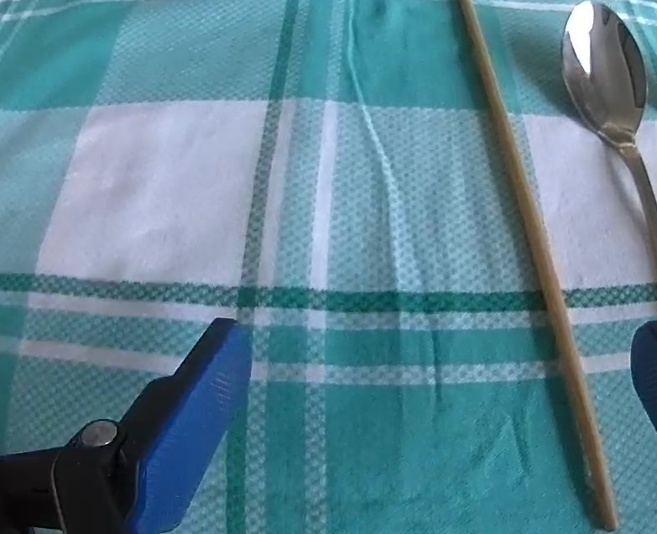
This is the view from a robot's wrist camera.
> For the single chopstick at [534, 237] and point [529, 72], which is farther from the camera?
point [529, 72]
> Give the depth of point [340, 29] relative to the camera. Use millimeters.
208
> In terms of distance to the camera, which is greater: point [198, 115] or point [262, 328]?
point [198, 115]
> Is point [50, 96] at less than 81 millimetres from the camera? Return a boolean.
False
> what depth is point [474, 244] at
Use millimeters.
164
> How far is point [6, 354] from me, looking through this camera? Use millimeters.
152
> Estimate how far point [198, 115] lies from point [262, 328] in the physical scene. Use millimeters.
88
